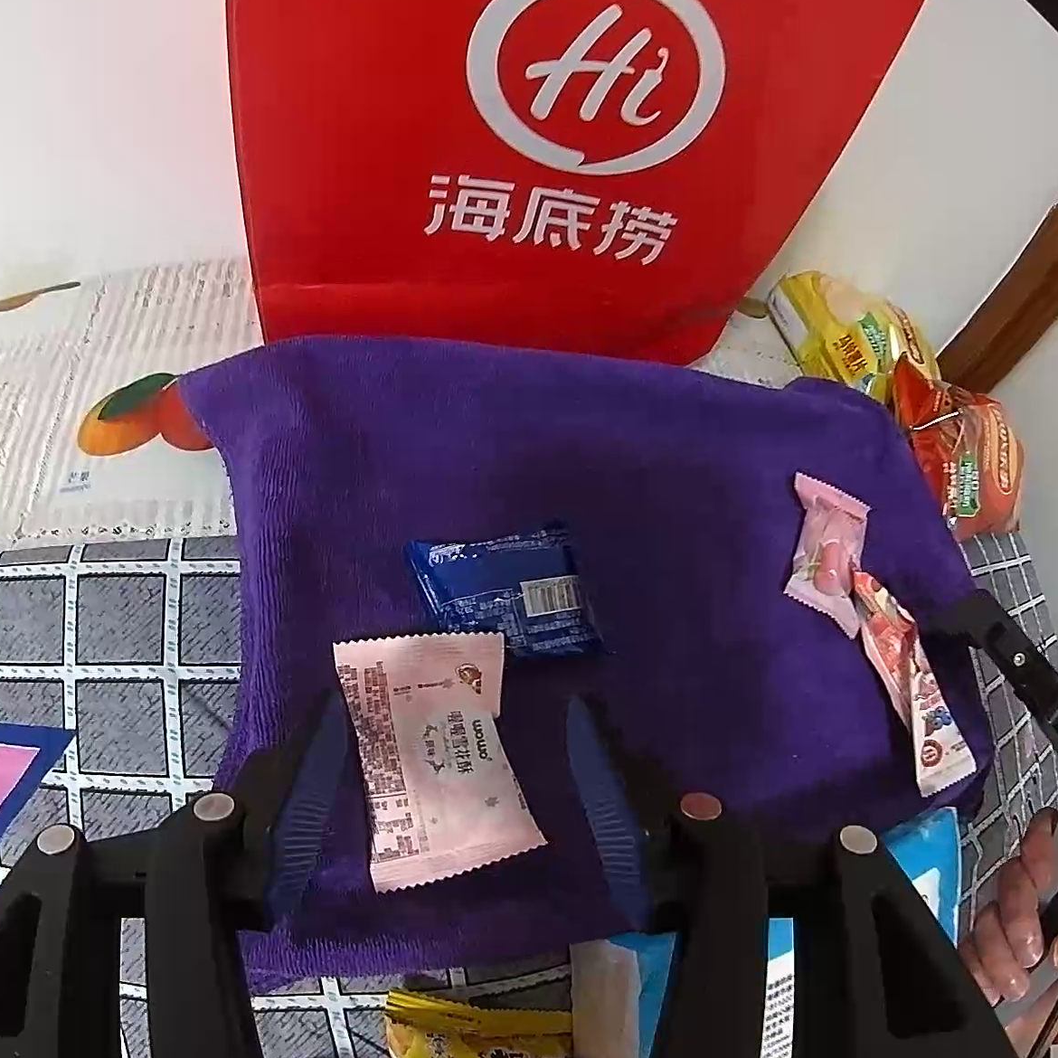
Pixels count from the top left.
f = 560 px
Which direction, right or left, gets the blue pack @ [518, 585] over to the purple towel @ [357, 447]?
left

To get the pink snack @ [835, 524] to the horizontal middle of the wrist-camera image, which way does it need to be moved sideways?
left

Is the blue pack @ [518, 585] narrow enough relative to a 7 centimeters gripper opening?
yes

